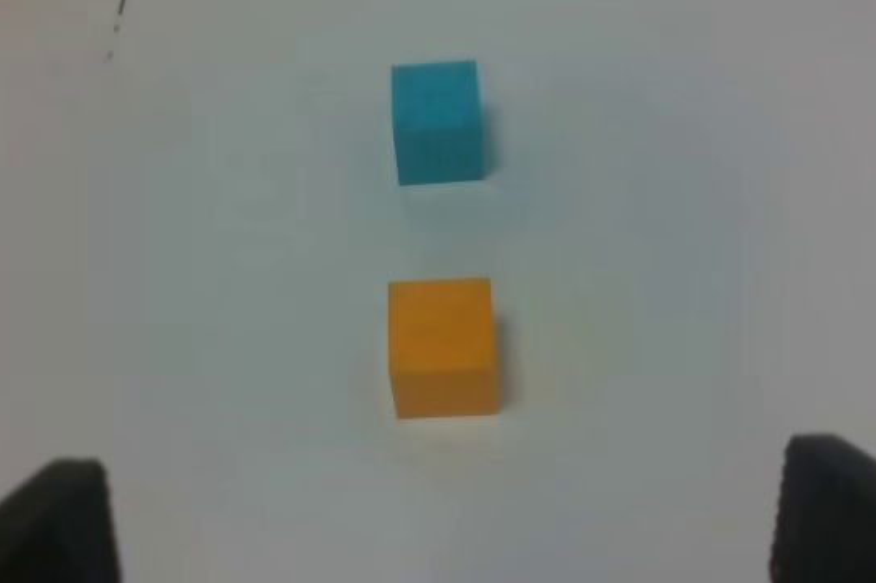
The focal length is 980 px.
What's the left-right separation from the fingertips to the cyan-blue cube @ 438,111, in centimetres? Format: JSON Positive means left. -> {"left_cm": -1.5}
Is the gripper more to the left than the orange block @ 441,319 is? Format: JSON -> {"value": true}
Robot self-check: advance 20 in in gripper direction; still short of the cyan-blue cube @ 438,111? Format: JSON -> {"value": false}
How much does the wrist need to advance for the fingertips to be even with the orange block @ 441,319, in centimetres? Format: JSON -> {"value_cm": 23.4}
